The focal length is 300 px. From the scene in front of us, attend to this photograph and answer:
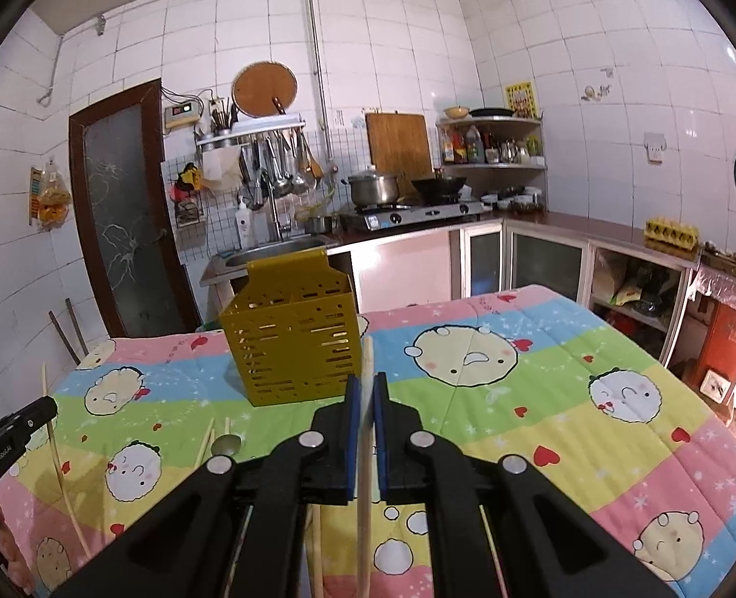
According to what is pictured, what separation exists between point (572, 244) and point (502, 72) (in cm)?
153.5

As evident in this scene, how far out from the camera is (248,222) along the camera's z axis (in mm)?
1473

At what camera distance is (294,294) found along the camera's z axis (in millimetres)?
383

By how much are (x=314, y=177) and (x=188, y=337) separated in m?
1.26

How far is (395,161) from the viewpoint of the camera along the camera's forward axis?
1.75 m

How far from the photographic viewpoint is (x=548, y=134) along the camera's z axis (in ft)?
5.01

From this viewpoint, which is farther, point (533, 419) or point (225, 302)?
point (225, 302)

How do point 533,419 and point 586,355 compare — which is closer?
point 533,419

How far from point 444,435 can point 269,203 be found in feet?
5.00

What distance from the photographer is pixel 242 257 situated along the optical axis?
4.282 ft

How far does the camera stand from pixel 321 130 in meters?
1.52

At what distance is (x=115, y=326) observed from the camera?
1343mm

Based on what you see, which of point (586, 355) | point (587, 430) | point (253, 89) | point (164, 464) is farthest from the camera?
point (253, 89)

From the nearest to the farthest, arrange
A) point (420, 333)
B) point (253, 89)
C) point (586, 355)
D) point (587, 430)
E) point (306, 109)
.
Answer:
1. point (587, 430)
2. point (586, 355)
3. point (420, 333)
4. point (253, 89)
5. point (306, 109)

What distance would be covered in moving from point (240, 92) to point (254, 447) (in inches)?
68.08

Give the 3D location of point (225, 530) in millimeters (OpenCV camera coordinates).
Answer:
(-29, 47, 42)

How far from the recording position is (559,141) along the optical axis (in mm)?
1477

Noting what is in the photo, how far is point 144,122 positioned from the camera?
42.79 inches

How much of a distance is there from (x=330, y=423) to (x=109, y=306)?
1957mm

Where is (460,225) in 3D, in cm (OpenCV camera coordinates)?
(46.2, -36.3, 140.8)

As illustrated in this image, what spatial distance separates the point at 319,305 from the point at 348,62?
187.0 centimetres

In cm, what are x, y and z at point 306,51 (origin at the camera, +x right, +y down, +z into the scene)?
(-36.3, -149.4, 131.6)

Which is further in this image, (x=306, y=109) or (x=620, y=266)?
(x=306, y=109)
